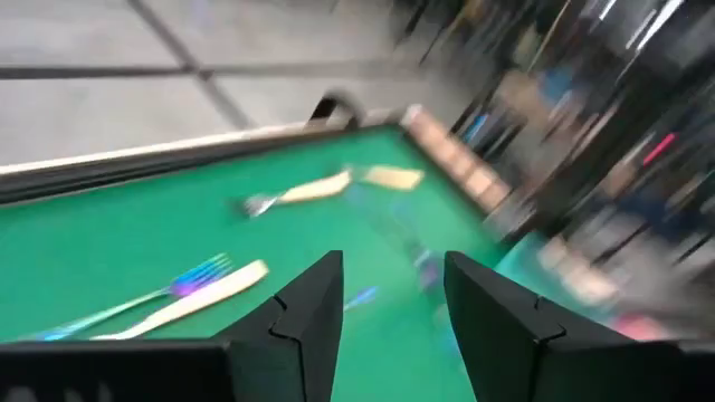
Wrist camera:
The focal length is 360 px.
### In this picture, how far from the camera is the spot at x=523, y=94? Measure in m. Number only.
1.77

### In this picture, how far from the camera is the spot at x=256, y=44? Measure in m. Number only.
2.53

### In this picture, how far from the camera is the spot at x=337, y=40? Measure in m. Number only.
3.31

